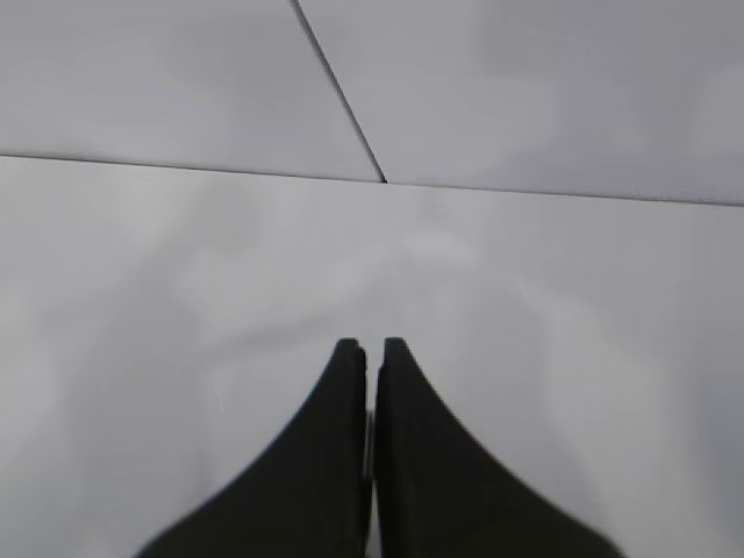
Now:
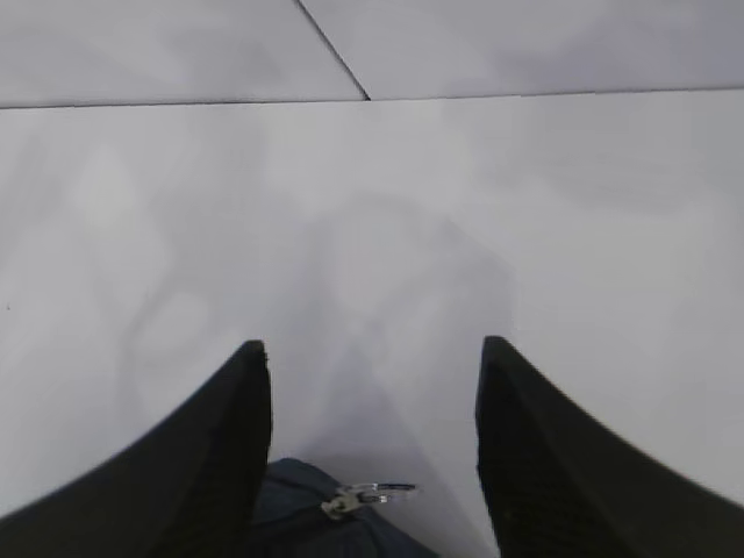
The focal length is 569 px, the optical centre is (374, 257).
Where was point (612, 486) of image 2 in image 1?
on the gripper
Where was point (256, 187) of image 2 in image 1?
[261, 258]
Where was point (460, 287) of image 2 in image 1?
[472, 377]
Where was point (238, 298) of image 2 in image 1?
[232, 371]
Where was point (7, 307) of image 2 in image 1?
out of view
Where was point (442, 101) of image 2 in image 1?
[457, 190]
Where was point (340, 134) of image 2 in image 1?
[352, 212]
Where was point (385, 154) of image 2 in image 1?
[398, 235]
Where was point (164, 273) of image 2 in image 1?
[153, 339]
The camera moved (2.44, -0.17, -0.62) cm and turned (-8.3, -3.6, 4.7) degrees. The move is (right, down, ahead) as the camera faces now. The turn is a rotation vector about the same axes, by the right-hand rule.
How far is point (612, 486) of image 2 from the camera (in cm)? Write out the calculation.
In image 1: it moves with the camera, so can't triangulate
Depth ≈ 6.9 cm
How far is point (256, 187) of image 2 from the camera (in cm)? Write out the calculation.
In image 1: (261, 258)
Lens distortion: small
Corrected for the turn = (261, 258) rotated by (8.3, 3.6, -4.7) degrees = (294, 183)
Disparity in x = 294 - 256 = 38 px
Pixels from centre = 294 - 374 = -80 px
Depth = (focal length * move right - pixels from centre * move ahead) / disparity = (569 * 2.44 - (-80) * (-0.62)) / 38 = (1388.36 - 49.6) / 38 = 1338.76 / 38 = 35.2 cm
